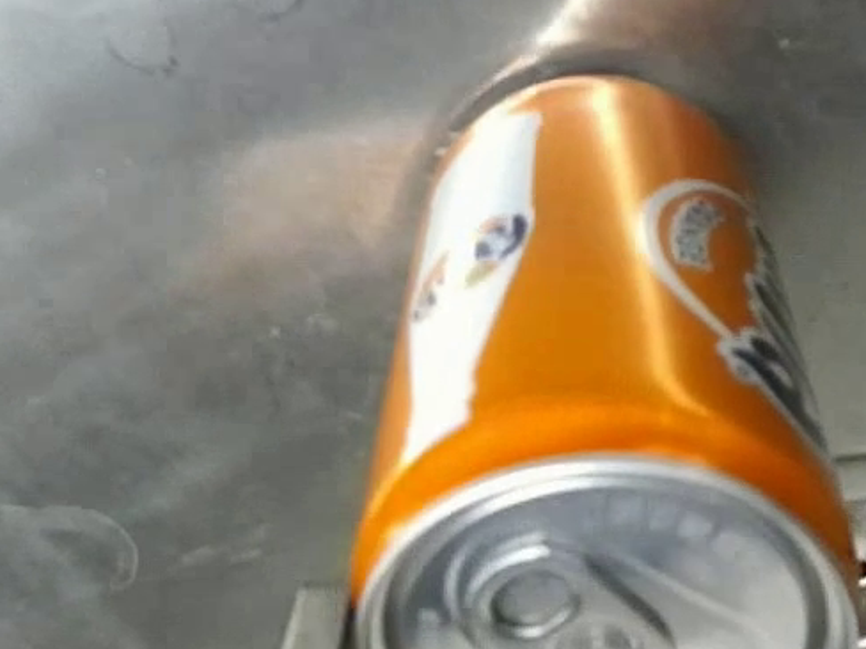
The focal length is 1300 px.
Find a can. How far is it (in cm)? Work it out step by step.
Pixel: (604, 541)
Edge pixels: (376, 458), (822, 437)
Size in pixels = sqrt((822 - 376)^2 + (458 - 437)^2) = 446 px
True size: about 5.0 cm
Distance from the camera = focal length * true size / size in pixels = 1300 * 5.0 / 446 = 14.6 cm
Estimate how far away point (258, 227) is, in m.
0.227
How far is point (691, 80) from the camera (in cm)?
20.7
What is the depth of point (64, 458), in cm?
25.7
